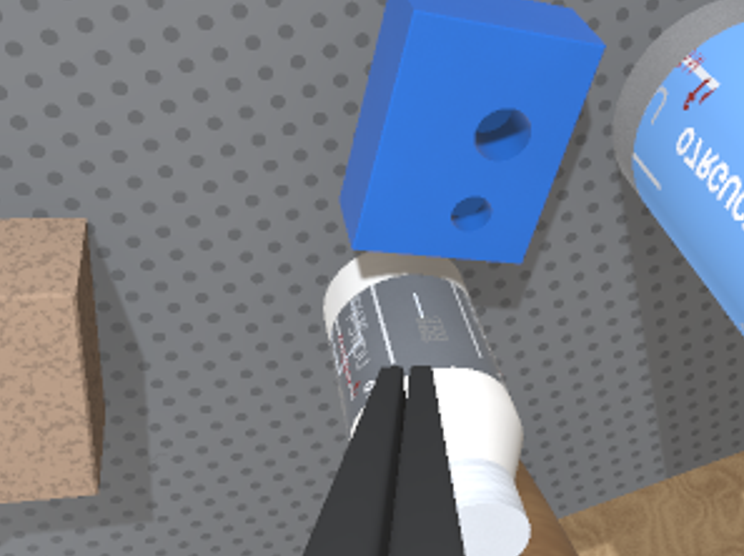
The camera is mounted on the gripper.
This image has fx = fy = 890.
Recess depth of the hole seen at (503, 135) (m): 0.015 meters
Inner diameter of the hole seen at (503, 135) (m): 0.015 meters
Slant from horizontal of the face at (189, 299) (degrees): 0 degrees
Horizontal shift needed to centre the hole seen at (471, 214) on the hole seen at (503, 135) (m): 0.024 meters
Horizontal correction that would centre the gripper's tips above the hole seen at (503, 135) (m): 0.042 meters
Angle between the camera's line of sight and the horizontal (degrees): 51 degrees
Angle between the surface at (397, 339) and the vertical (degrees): 0 degrees
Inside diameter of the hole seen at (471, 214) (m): 0.011 meters
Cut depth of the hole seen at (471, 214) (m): 0.007 meters
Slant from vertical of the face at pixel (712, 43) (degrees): 1 degree
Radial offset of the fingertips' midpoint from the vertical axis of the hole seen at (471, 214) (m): 0.045 meters
